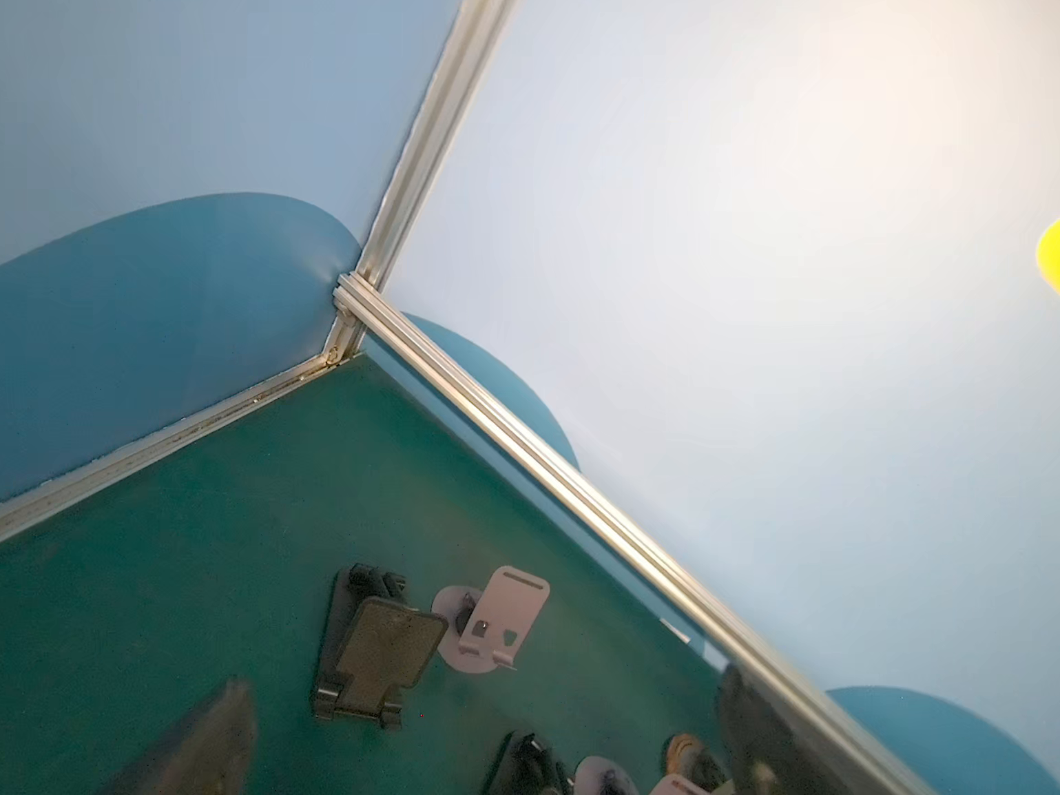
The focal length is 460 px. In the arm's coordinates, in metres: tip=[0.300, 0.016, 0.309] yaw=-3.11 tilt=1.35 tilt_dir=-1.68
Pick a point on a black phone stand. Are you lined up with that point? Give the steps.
Black phone stand: at (380, 654)
Where the gripper would land if lowered straight down: below the picture
Offset right in the picture ≈ 0.071 m
Offset up in the picture ≈ 0.115 m
Picture right, in the arm's axes = (cos(yaw), sin(yaw)) = (cos(-3.11), sin(-3.11)) = (-1.000, -0.032)
Picture up, in the arm's axes = (-sin(yaw), cos(yaw)) = (0.032, -1.000)
Move = offset right * picture right + offset up * picture up = 0.071 * (-1.000, -0.032) + 0.115 * (0.032, -1.000) = (-0.067, -0.117) m
Goal = tip + move = (0.300, 0.016) + (-0.067, -0.117) = (0.233, -0.101) m
Distance to move = sqrt((-0.067)^2 + (-0.117)^2) = 0.135 m
Lined up (within 0.02 m)? 0.135 >= 0.02, so no
